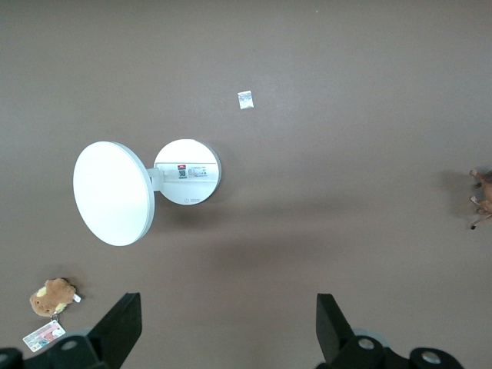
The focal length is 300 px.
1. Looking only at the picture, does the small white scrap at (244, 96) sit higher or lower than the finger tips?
The small white scrap at (244, 96) is higher in the picture.
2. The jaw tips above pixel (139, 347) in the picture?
Yes.
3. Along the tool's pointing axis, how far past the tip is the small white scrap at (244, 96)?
Around 15.3 inches forward.
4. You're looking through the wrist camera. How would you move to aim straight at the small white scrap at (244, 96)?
That's 0.1 inches right and 7.6 inches up.
